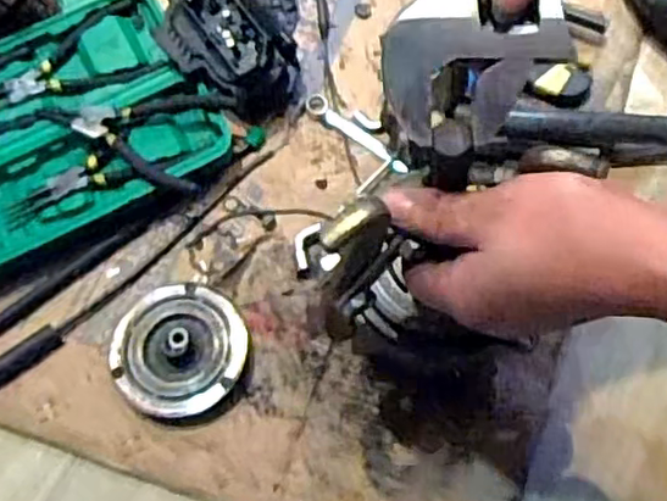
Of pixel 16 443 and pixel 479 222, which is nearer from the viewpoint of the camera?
pixel 479 222

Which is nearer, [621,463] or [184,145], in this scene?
[621,463]

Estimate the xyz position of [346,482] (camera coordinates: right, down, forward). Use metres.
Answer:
(0.011, 0.173, 0.597)

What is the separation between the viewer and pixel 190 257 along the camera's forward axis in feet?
2.16

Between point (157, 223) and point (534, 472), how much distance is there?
366 millimetres

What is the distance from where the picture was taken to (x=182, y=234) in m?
0.67

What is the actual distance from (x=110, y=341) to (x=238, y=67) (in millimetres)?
245

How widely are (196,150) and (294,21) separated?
16.7cm

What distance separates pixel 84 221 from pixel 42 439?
0.563ft

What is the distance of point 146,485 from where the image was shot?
63.3 cm

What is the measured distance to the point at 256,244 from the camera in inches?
26.09

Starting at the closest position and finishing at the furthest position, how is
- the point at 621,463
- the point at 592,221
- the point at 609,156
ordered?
the point at 592,221, the point at 621,463, the point at 609,156

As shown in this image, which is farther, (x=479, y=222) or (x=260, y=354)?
(x=260, y=354)

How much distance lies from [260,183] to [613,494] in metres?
0.38

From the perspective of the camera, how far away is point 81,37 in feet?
2.35

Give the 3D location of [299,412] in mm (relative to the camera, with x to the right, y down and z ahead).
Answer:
(-26, 126, 620)

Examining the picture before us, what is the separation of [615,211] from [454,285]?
3.00 inches

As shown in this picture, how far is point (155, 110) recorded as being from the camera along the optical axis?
0.67 m

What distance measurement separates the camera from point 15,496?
0.63 m

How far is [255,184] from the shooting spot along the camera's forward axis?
67.6 centimetres

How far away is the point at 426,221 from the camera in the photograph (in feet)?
1.11

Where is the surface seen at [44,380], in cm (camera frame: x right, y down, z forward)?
(-22.6, 10.1, 63.9)

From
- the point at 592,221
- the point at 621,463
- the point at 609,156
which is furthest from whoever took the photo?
the point at 609,156
